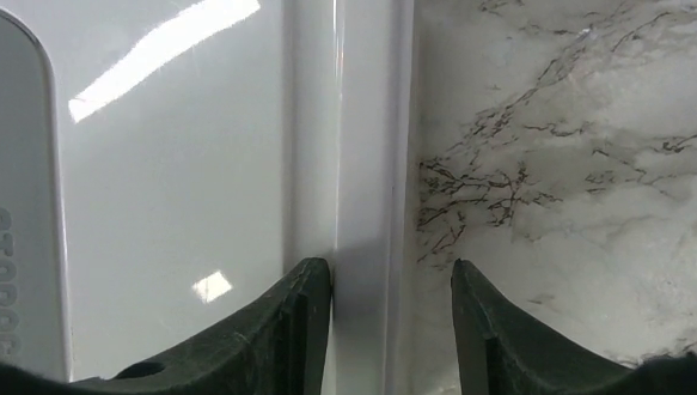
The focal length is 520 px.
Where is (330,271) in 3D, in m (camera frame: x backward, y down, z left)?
(-0.155, 0.022, 0.005)

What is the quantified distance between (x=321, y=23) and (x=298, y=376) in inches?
4.00

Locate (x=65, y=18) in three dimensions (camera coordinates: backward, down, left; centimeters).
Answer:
(-18.5, -6.0, 9.4)

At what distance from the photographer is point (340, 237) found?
0.520 ft

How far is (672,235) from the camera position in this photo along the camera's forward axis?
0.243 meters

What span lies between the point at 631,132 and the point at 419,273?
0.451 ft

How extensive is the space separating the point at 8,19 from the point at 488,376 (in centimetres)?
19.8

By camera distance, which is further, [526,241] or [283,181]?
[526,241]

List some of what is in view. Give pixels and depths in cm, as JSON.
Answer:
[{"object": "marble table", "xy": [676, 93], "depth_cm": 23.4}]

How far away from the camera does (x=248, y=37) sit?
0.165 m

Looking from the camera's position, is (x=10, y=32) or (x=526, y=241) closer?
(x=10, y=32)

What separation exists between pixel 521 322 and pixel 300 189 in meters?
0.093

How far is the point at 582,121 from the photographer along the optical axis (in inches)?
9.97

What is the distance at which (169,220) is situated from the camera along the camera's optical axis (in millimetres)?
186

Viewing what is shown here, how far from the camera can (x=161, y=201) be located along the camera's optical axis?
186mm

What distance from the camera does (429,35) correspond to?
0.914 feet

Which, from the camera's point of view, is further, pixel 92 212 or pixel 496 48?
pixel 496 48

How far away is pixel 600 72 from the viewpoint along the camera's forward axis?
247 millimetres
